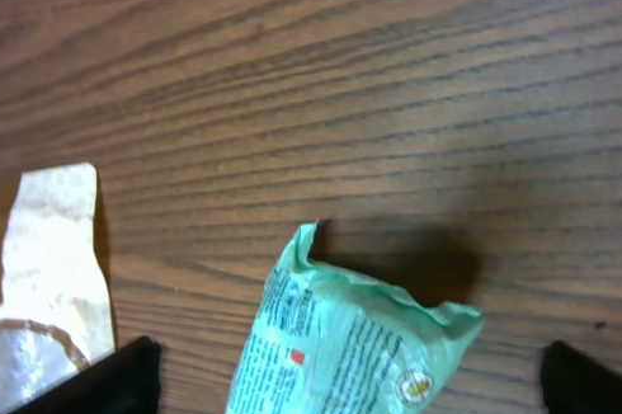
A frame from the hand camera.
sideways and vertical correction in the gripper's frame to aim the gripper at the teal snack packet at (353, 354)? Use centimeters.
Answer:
0.3 centimeters left, 2.6 centimeters down
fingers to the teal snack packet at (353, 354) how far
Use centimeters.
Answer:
approximately 3.8 centimeters
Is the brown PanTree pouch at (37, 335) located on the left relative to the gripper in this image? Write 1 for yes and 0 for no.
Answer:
1
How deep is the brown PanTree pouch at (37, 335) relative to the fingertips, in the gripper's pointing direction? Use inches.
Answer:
approximately 3.1 inches
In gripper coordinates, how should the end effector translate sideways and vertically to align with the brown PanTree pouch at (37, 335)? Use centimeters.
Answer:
15.6 centimeters left, 6.6 centimeters down
